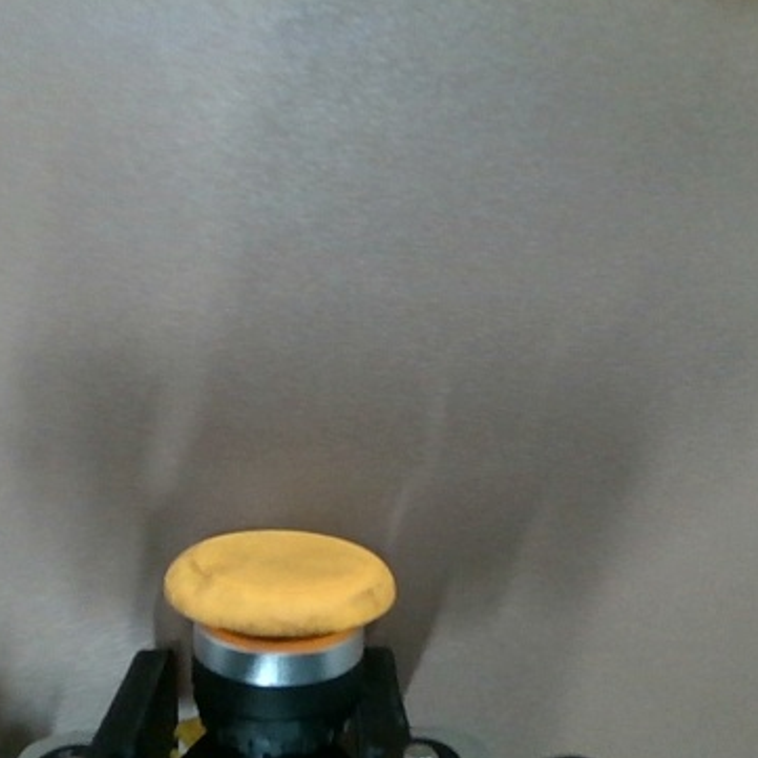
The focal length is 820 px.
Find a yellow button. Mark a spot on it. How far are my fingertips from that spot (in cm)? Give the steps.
Where the fingertips would meet: at (264, 692), depth ≈ 16.4 cm
Yellow button: at (263, 582), depth ≈ 13.3 cm
Ahead = object depth - fingertip depth = 13.3 - 16.4 = -3.1 cm
Right of the fingertips ≈ 0.2 cm
Down from the fingertips ≈ -2.9 cm
Straight-line distance = √(ahead² + right² + down²) = √((-3.1)² + 0.2² + (-2.9)²) = 4.2 cm
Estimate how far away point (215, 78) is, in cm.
14.4
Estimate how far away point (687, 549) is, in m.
0.157
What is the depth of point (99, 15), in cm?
14.3
